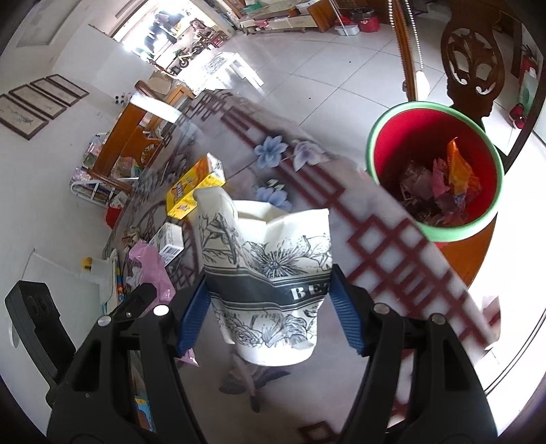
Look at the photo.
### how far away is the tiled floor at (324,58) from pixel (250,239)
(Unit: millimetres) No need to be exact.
About 1986 mm.

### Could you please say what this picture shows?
A black gripper holds a shiny, patterned packet above a table with a floral covering, with a round basin and a pale shiny floor beyond it.

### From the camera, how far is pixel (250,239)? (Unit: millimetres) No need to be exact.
About 108 mm.

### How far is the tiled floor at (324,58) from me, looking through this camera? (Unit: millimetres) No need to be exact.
About 1444 mm.

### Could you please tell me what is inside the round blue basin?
The round basin is green, not blue; it holds crumpled reddish and orange items.

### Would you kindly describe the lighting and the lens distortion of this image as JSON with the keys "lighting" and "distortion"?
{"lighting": "bright, with reflections on the floor", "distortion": "wide-angle, with a tilted view"}

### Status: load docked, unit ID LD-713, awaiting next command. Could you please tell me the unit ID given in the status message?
LD-713

